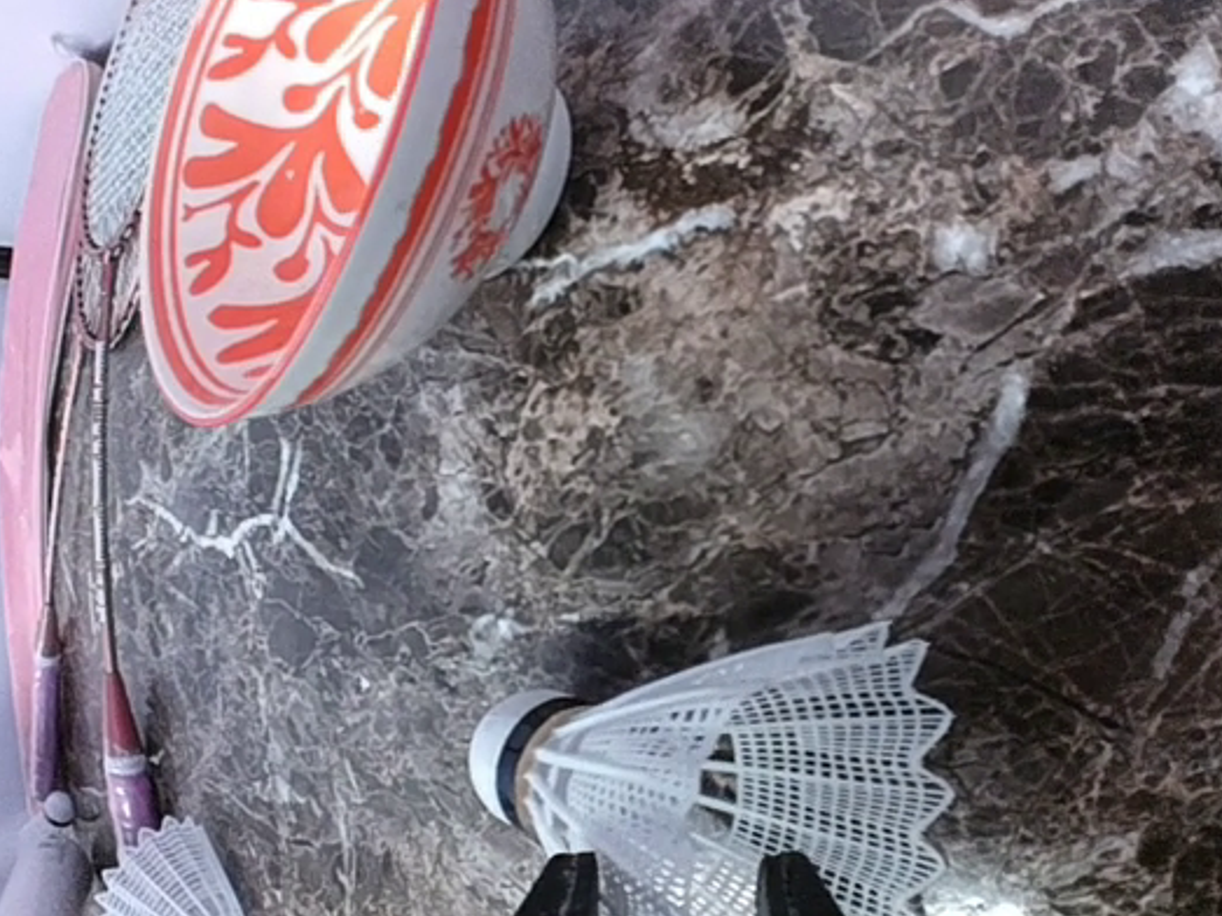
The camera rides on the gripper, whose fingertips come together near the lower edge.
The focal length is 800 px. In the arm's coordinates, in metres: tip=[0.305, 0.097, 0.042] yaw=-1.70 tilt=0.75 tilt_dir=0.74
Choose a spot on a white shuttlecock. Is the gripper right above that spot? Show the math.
White shuttlecock: pixel (169, 905)
Spot straight below the gripper: (700, 871)
Error right in the image ~ -0.238 m
Error up in the image ~ -0.107 m
Image right, in the arm's axes = (cos(yaw), sin(yaw)) = (cos(-1.70), sin(-1.70)) = (-0.129, -0.992)
Image up, in the arm's axes = (-sin(yaw), cos(yaw)) = (0.992, -0.129)
Move = error right * image right + error up * image up = -0.238 * (-0.129, -0.992) + (-0.107) * (0.992, -0.129) = (-0.075, 0.250) m
Target = tip + move = (0.305, 0.097) + (-0.075, 0.250) = (0.230, 0.347) m
Distance to move = sqrt((-0.075)**2 + 0.250**2) = 0.261 m
Lined up (within 0.02 m)? 0.261 >= 0.02, so no
